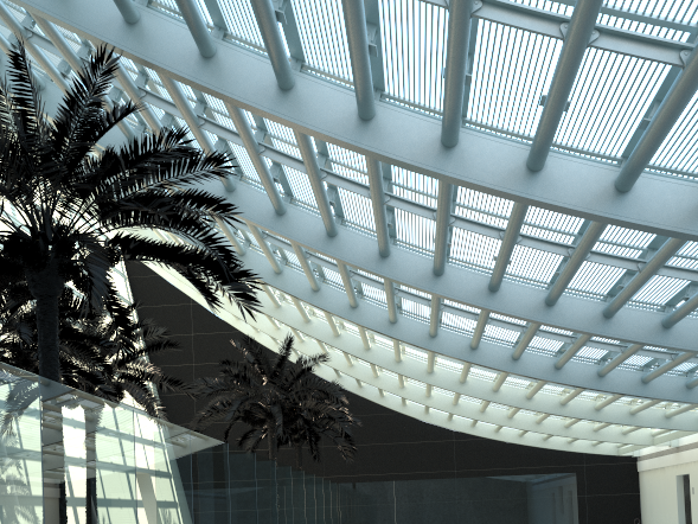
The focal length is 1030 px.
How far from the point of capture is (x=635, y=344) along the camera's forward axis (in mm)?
19128

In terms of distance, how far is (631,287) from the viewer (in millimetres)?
15154

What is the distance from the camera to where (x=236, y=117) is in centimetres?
1382

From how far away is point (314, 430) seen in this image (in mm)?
38346

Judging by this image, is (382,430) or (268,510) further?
(382,430)

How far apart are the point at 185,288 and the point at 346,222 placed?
25.9 meters

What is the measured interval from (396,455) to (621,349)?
22256 millimetres

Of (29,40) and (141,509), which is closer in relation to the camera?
(141,509)

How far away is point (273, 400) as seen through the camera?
32471 mm

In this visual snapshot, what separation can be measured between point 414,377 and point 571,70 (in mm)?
20824

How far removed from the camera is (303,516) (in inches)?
1066

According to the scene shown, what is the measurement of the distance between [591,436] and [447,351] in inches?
522

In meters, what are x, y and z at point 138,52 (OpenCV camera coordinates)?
(-2.36, -2.27, 12.20)

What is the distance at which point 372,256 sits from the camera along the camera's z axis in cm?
1775

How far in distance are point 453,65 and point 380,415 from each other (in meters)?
33.0

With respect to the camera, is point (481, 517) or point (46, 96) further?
point (481, 517)

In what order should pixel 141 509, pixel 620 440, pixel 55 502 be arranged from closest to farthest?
pixel 55 502, pixel 141 509, pixel 620 440

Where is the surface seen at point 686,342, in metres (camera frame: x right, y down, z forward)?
(5.49, 1.31, 17.04)

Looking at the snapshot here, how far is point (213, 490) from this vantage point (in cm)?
1530

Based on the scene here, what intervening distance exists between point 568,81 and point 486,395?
2058 cm

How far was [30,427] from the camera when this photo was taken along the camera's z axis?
8.16 m

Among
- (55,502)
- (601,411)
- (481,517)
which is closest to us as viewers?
(55,502)

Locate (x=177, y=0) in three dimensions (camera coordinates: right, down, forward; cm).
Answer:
(-170, -251, 1091)
